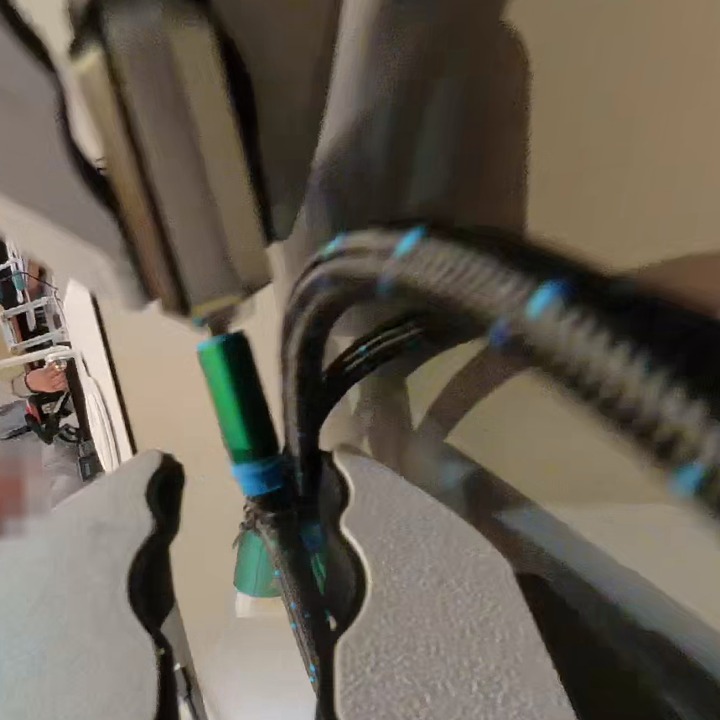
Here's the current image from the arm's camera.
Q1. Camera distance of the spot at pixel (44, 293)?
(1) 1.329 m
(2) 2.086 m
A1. (2)

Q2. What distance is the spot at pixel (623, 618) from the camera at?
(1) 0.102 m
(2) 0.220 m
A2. (1)

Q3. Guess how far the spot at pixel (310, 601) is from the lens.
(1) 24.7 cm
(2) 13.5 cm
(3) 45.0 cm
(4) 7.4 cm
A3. (2)

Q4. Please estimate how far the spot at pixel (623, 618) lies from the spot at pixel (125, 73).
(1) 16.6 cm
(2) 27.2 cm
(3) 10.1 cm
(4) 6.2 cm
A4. (3)

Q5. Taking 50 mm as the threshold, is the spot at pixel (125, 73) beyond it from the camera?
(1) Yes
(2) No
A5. (1)

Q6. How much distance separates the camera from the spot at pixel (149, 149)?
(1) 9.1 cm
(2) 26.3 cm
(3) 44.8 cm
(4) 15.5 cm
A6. (1)

